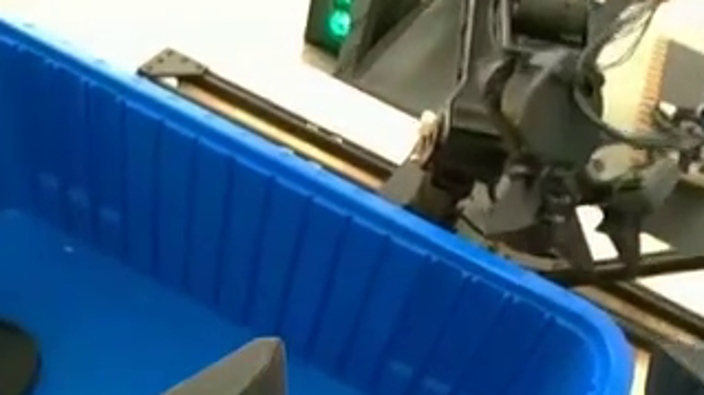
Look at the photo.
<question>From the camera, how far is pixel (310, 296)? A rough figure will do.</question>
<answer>The depth is 580 mm.</answer>
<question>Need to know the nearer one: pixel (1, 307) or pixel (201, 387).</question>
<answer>pixel (201, 387)</answer>
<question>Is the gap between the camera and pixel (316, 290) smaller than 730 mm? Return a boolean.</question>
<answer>true</answer>
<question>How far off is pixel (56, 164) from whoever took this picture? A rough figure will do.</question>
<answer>Estimated at 633 mm.</answer>
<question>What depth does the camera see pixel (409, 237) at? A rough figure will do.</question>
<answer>Somewhere near 503 mm.</answer>
